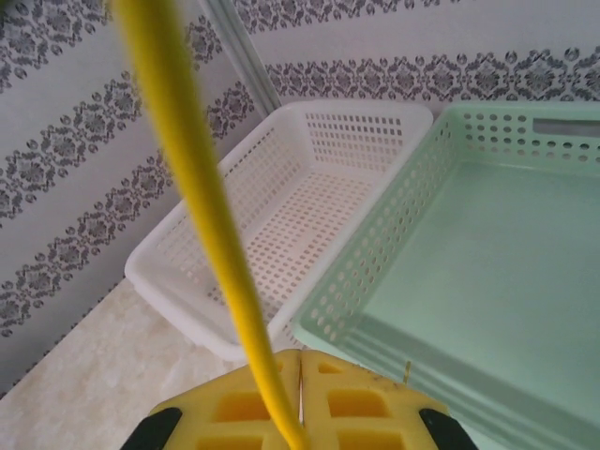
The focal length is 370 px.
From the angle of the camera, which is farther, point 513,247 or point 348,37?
point 348,37

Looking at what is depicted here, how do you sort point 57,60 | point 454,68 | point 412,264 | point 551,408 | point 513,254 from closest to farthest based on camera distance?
point 551,408 → point 513,254 → point 412,264 → point 454,68 → point 57,60

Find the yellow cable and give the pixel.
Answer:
(191, 159)

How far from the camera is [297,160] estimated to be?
597mm

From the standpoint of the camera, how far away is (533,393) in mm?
286

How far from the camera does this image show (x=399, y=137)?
45.7cm

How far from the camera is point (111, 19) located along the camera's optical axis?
0.568 meters

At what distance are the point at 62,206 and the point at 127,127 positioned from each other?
168mm

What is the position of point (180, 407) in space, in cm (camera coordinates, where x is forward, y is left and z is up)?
(6.5, 2.1, -3.2)

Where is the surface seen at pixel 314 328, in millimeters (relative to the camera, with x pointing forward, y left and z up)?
(340, -13, -92)

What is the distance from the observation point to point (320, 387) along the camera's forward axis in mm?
71

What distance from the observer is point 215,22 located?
2.216ft

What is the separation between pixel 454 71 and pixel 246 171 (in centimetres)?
31.7

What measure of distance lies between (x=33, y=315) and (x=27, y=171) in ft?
0.782

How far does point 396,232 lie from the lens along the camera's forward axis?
406 millimetres

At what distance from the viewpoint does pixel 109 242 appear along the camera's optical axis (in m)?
0.657

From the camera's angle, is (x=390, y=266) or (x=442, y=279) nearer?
(x=442, y=279)

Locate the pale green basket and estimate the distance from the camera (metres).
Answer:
[487,281], 0.361 metres

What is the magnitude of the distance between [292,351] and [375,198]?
28.5 cm
